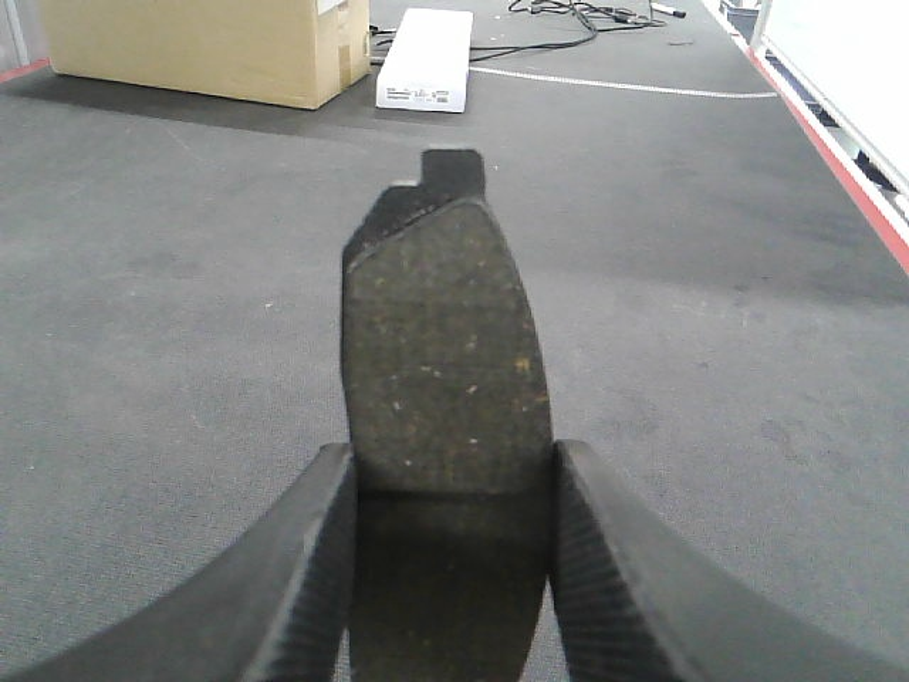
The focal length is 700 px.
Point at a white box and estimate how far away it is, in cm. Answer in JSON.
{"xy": [428, 63], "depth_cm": 114.1}
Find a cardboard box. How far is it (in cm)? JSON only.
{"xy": [291, 53], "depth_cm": 101.6}
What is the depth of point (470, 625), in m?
0.133
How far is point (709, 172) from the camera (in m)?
0.933
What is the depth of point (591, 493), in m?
0.102
